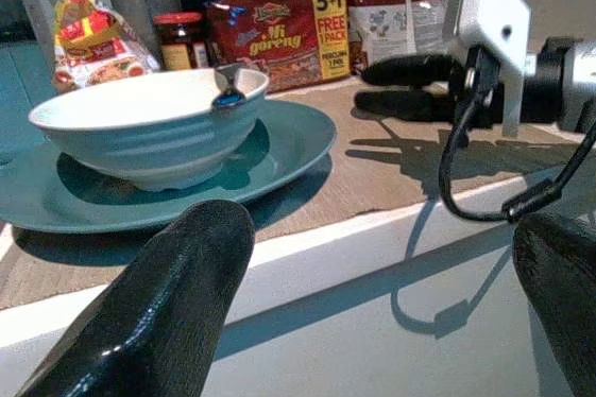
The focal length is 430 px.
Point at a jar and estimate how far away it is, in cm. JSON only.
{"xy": [181, 29], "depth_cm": 57.3}
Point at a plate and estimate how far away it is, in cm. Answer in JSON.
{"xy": [53, 193], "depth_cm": 29.7}
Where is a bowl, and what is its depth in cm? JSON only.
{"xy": [150, 130], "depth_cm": 25.3}
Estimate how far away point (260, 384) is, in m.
0.313
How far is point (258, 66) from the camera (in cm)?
57.5
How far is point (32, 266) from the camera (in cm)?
25.1
